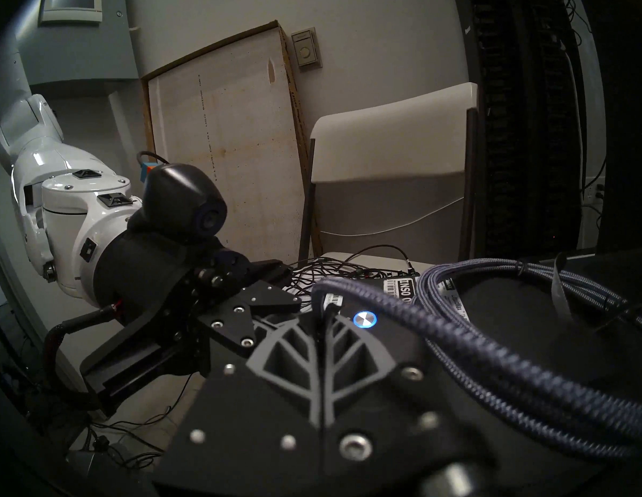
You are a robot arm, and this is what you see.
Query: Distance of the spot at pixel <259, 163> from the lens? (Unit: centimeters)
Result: 90.2 centimeters.
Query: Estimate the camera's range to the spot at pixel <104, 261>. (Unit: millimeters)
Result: 140 millimeters.
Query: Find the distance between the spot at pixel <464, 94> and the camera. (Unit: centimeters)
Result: 52.7 centimeters.
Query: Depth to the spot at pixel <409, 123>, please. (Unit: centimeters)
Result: 63.0 centimeters.
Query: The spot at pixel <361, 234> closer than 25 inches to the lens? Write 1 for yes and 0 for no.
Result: 0
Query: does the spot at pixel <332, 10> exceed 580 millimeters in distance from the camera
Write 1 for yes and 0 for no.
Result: 1
